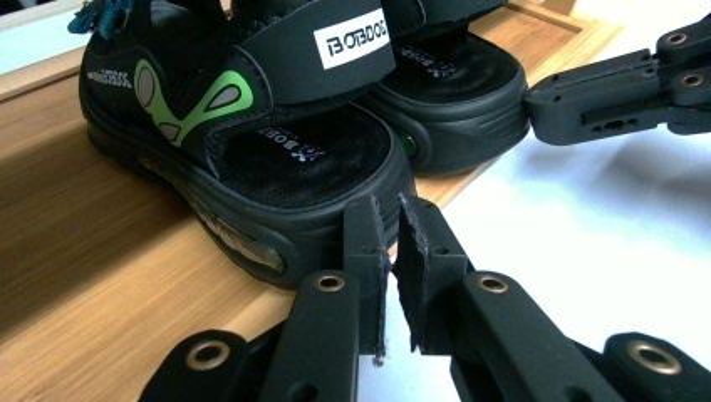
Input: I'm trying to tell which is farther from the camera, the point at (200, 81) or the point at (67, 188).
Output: The point at (67, 188).
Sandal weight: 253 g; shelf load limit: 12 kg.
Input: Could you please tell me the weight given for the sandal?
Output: The sandal's weight is given as 253 g.
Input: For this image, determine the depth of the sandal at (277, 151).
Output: Approximately 12.9 centimeters.
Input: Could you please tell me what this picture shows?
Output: It shows a close-up of a pair of black sandals on a wooden surface, with black robotic gripper parts in front of them.
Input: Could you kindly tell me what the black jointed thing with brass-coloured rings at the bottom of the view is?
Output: A robotic gripper
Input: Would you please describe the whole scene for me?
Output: A pair of black open-toed sandals with wide straps rests on a light brown wooden surface, and one has green and grey decoration on its side. The black jaws of a gripper reach in from the bottom of the view, and another black mechanical arm comes in from the right. A plain white surface lies below the edge of the wood.
